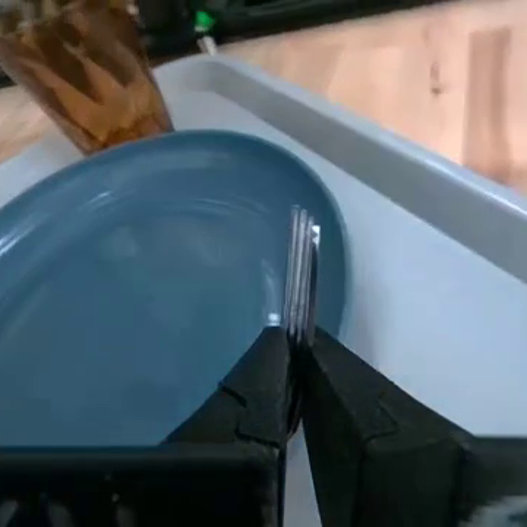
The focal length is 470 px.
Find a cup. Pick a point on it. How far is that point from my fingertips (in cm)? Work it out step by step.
Where the fingertips would meet: at (294, 342), depth ≈ 10.9 cm
Cup: at (60, 43), depth ≈ 26.7 cm
Ahead = object depth - fingertip depth = 26.7 - 10.9 = 15.8 cm
Right of the fingertips ≈ -11.8 cm
Down from the fingertips ≈ -14.3 cm
Straight-line distance = √(ahead² + right² + down²) = √(15.8² + (-11.8)² + (-14.3)²) = 24.4 cm
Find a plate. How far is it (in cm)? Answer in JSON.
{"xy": [68, 337], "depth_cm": 24.2}
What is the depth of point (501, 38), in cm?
29.7
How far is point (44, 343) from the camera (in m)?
0.245
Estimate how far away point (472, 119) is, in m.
0.258
